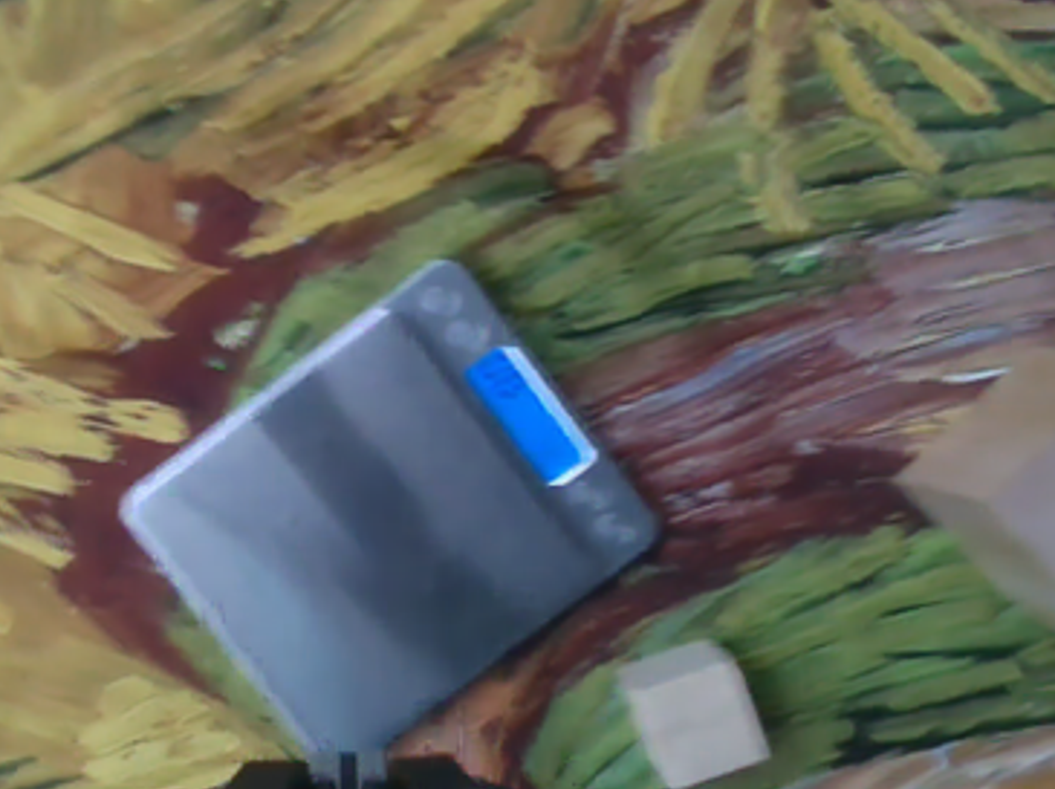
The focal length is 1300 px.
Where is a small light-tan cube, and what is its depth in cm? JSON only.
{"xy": [683, 686], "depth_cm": 37.2}
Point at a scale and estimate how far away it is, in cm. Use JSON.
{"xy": [385, 518], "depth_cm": 38.3}
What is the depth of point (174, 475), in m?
0.383
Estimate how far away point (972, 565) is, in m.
0.394
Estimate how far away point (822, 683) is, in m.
0.396
